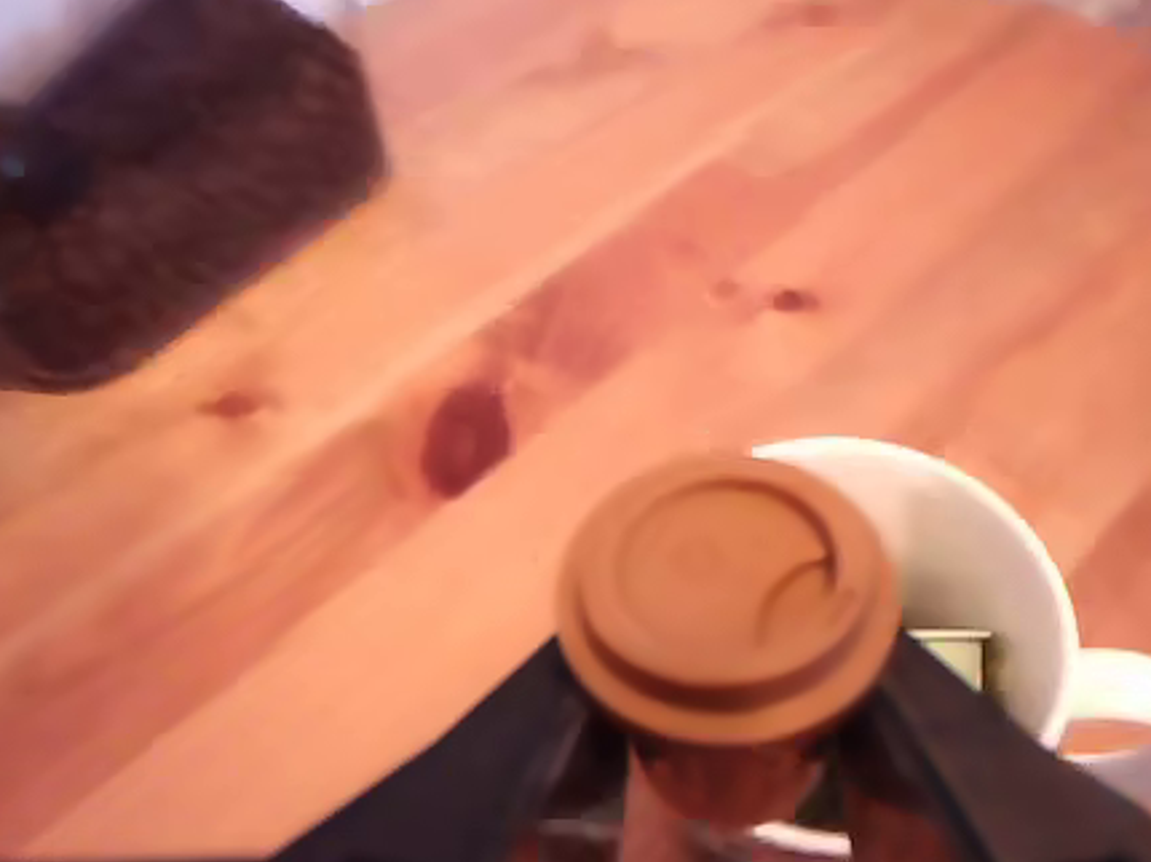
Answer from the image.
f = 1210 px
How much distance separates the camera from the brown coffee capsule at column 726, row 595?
10.6 cm

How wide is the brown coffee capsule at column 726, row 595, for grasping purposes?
3.1 cm

